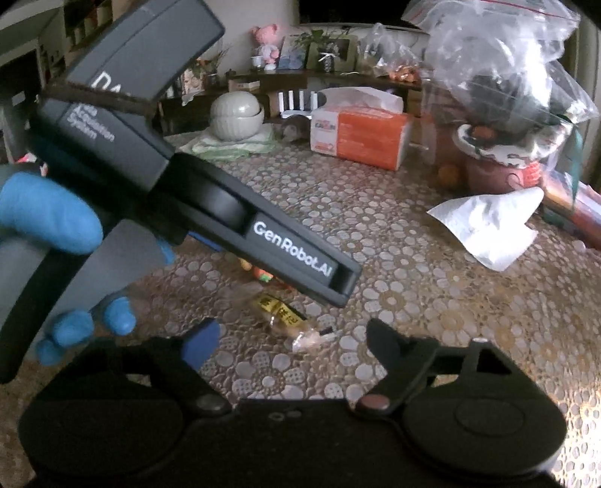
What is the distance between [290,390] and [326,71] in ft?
5.840

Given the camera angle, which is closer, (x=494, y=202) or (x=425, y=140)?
(x=494, y=202)

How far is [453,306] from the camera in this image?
0.186 meters

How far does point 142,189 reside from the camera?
7.8 cm

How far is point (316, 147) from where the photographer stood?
38.5 cm

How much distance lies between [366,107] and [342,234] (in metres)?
0.210

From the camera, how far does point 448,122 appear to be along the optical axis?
0.930 feet

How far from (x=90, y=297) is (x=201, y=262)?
0.144 metres

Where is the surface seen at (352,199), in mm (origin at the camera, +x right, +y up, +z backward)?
(64, 63, -299)

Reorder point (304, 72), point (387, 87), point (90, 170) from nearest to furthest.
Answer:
point (90, 170) < point (387, 87) < point (304, 72)

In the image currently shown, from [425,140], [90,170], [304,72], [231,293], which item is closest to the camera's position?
[90,170]

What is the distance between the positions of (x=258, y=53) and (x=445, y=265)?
2.041 m

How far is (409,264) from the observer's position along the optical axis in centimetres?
22.2

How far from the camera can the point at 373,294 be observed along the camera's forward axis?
201 mm

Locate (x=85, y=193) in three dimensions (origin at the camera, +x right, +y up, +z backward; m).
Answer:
(-0.072, 0.022, -0.075)

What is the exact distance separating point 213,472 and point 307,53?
203.9cm

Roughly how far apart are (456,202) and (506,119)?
0.403ft

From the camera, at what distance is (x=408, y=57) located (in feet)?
3.805

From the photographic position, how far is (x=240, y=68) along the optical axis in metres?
1.797

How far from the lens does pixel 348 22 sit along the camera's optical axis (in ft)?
4.109

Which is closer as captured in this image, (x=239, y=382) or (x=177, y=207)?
(x=177, y=207)

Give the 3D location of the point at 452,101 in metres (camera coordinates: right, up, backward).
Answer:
(0.197, 0.193, -0.268)

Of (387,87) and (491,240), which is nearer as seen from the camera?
(491,240)
